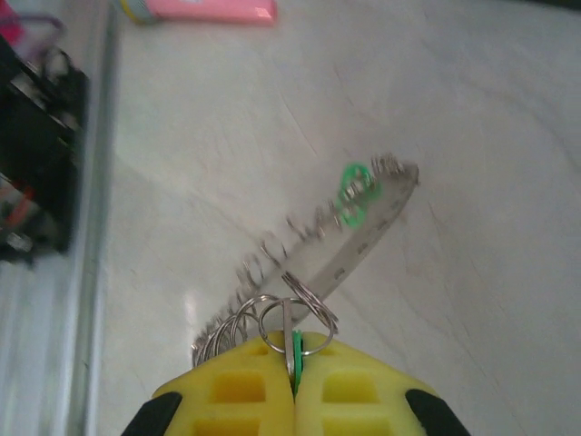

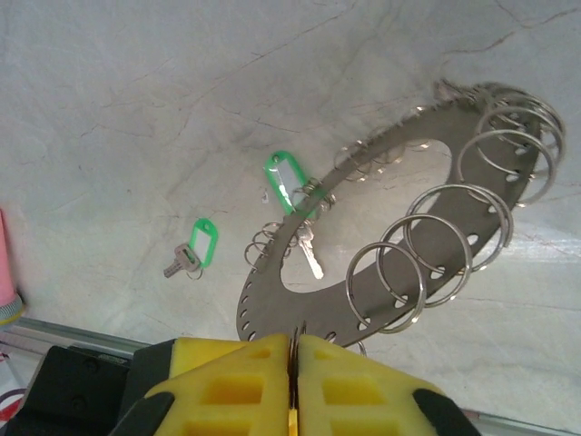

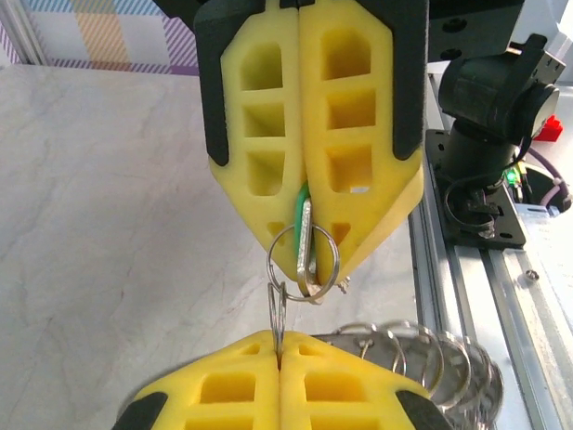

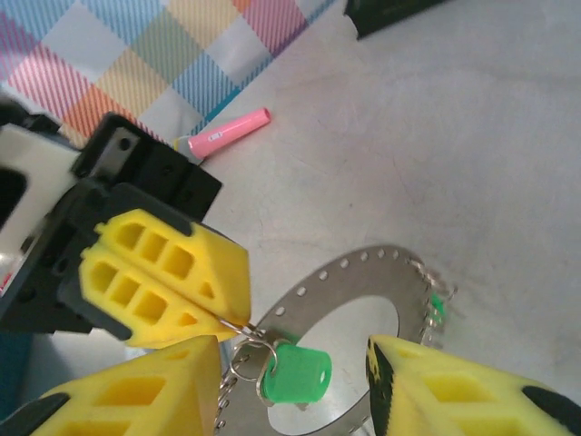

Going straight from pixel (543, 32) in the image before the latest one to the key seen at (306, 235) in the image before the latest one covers 12.0 inches.
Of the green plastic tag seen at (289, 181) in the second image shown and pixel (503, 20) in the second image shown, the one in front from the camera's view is pixel (503, 20) in the second image shown.
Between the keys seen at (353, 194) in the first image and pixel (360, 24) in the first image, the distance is 7.2 inches.
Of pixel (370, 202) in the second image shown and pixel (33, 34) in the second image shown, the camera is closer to pixel (370, 202) in the second image shown.
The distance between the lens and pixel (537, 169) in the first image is 9.9 inches.
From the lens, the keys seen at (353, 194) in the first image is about 10.5 inches away.
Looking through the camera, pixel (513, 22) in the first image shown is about 12.2 inches away.
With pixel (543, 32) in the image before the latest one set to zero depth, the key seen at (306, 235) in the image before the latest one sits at -7.6 inches.
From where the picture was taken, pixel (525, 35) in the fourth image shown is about 12.8 inches away.
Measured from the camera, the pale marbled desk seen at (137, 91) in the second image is 10.5 inches away.
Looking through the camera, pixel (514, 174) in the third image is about 16.4 inches away.
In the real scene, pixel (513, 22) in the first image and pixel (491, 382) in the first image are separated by 11.8 inches, point to point.
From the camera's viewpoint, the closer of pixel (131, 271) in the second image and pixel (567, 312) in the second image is pixel (567, 312) in the second image.
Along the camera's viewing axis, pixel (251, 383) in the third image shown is 2.8 inches out.
